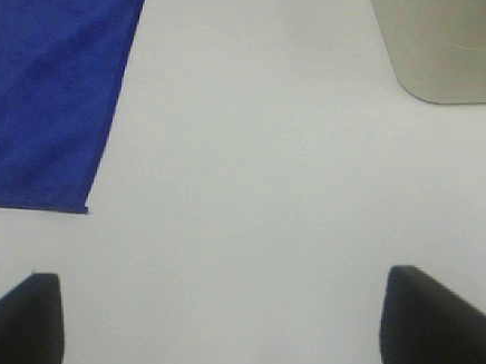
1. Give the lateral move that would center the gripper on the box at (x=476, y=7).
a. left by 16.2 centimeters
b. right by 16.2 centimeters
b
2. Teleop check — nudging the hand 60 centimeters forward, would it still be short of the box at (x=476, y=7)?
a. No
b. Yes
a
